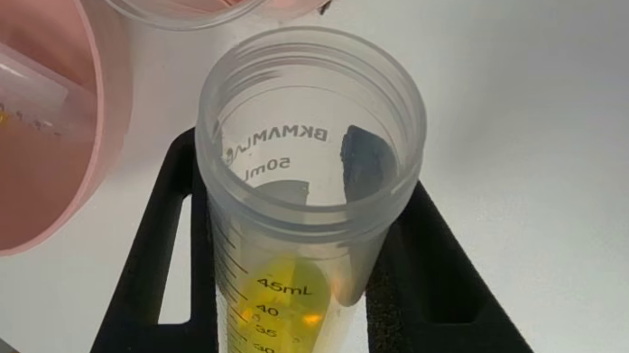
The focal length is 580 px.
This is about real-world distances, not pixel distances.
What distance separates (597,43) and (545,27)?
2.0 cm

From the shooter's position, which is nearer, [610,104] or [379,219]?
[379,219]

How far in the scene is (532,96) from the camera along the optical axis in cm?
25.5

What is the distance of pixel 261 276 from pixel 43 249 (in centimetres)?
27.3

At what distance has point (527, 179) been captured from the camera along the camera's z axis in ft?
0.867

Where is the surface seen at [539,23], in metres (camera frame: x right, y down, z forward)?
(0.089, -0.062, 0.248)

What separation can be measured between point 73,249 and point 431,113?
0.211 m

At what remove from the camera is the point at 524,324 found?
0.281 m

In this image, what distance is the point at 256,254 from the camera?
0.312ft

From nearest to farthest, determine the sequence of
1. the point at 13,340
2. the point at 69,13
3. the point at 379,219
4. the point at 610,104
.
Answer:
the point at 379,219 < the point at 610,104 < the point at 69,13 < the point at 13,340

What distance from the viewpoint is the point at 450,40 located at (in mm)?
256

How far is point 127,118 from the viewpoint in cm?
25.1

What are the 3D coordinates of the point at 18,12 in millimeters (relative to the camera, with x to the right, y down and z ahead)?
(-151, -84, 277)

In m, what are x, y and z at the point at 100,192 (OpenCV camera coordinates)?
(-0.119, 0.009, 0.312)

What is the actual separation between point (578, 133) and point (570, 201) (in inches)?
1.15

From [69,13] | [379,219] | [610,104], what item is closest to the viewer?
[379,219]

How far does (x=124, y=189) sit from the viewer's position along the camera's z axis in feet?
1.013

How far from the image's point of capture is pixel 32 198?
275mm

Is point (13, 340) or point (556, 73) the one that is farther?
point (13, 340)

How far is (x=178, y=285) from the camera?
12.53 inches

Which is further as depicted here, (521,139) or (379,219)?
(521,139)
